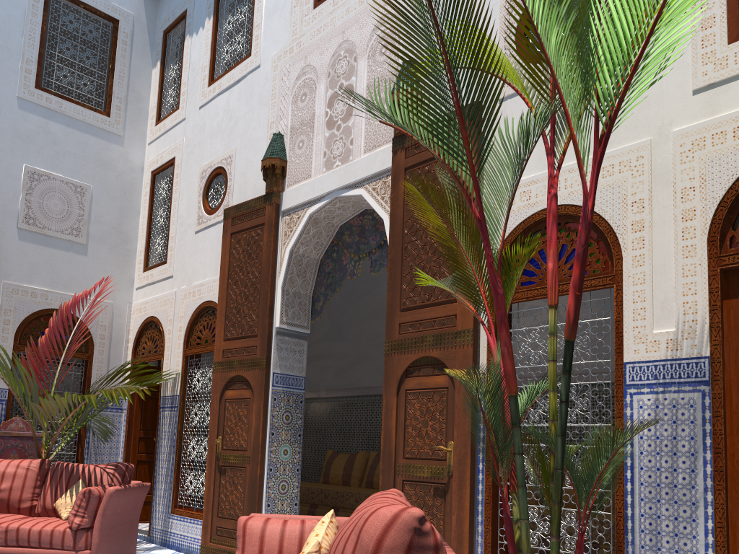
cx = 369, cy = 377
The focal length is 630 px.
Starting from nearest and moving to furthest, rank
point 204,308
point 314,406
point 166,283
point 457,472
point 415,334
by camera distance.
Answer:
point 457,472 → point 415,334 → point 204,308 → point 166,283 → point 314,406

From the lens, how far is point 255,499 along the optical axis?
4025 millimetres

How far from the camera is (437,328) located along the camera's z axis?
122 inches

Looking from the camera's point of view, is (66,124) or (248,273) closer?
(248,273)

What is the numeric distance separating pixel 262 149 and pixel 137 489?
8.25ft

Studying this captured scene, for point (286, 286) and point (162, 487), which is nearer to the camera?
point (286, 286)

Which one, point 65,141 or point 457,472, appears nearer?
point 457,472

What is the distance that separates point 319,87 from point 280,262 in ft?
3.82

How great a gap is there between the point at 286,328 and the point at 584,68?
2.74m

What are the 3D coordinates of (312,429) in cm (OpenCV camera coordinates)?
(-66, 62, 742)

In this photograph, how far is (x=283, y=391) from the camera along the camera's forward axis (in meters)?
4.20

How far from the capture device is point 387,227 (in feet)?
11.6

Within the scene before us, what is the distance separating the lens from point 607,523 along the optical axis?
161 inches

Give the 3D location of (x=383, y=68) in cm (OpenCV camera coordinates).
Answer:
(8, -181, 370)

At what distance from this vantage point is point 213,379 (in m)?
4.47

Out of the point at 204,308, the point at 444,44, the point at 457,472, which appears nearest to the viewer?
the point at 444,44

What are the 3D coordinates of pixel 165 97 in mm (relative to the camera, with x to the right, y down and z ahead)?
(-1908, -2613, 5915)

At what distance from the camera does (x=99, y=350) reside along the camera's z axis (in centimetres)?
564

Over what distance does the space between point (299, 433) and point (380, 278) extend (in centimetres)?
304

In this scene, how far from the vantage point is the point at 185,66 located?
563cm

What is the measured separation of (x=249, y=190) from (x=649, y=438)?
337 cm

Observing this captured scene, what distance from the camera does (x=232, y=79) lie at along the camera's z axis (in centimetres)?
499

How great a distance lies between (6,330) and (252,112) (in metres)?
2.65
